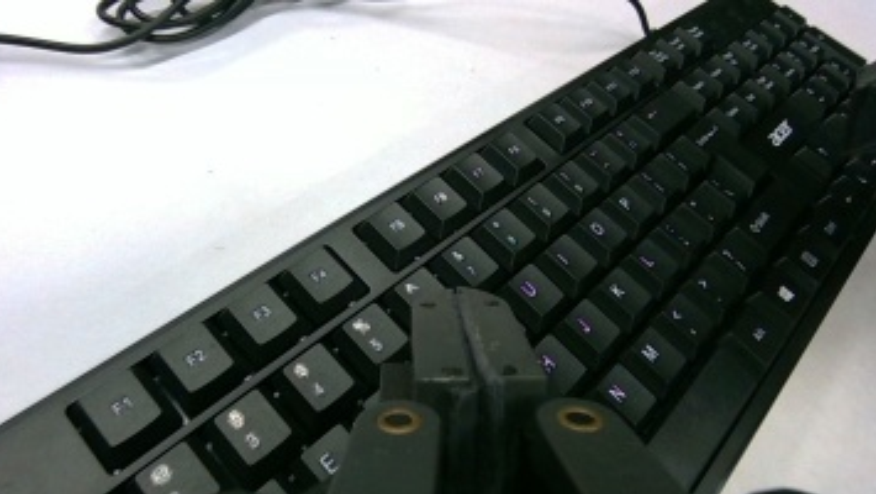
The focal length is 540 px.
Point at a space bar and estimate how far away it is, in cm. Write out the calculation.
Position in the image: (694, 431)
Opposite edges: (683, 398), (727, 430)
Span in the image = √((727 − 683)² + (430 − 398)²) = 54 px
Actual span ≈ 1.5 cm
Depth = focal length × actual span / span in the image = 540 × 1.5 / 54 = 15.0 cm
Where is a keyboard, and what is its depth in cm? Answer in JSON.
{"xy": [660, 213], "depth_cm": 18.9}
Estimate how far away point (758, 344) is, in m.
0.167
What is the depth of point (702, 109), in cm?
22.7
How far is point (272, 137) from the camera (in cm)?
19.9
